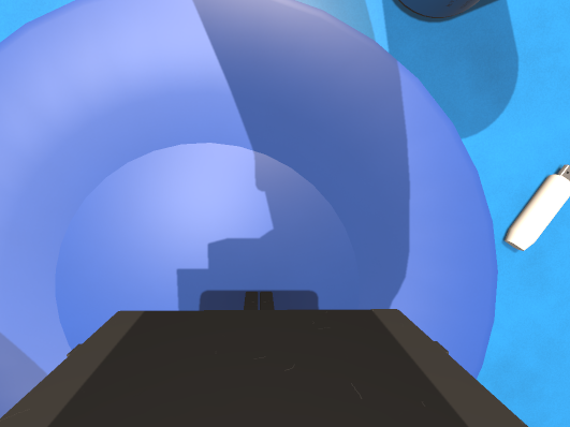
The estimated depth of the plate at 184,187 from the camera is 5 inches.
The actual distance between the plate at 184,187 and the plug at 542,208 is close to 7 inches.
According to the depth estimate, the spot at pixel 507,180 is 6 inches from the camera.
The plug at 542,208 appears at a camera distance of 6 inches.
